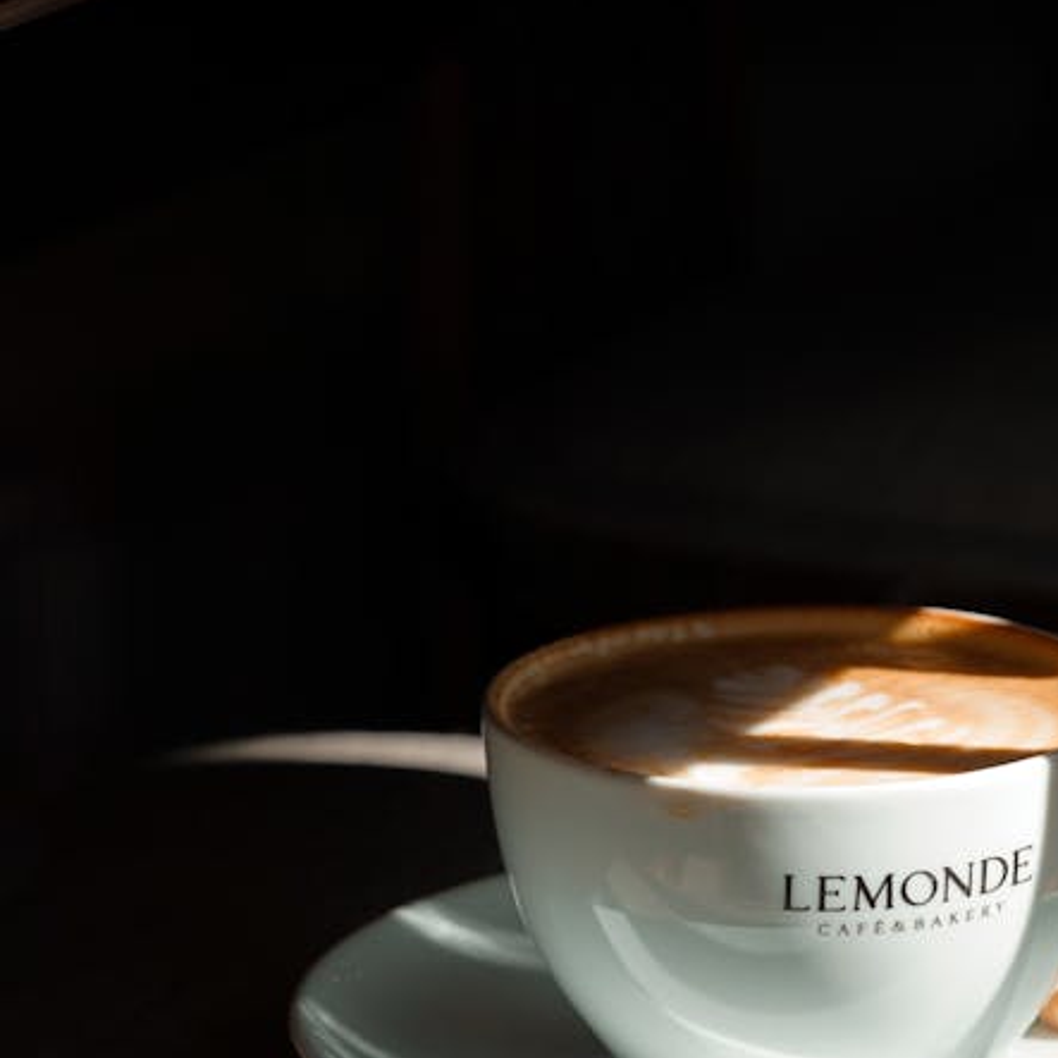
[request] Estimate the physical length of the cup logo seen at 908,896 from the picture. Reply in plain English.
[reply] Along its longest axis, the cup logo seen at 908,896 measures 1.5 inches.
[request] Camera-to-white ceramic cup seen at 834,877 range? Reply in plain English.
[reply] The estimated depth of the white ceramic cup seen at 834,877 from the camera is 28.5 inches.
[request] How far is the cup logo seen at 908,896 from where the picture was taken? Reply in plain English.
[reply] The camera sees the cup logo seen at 908,896 at a depth of 28.7 inches.
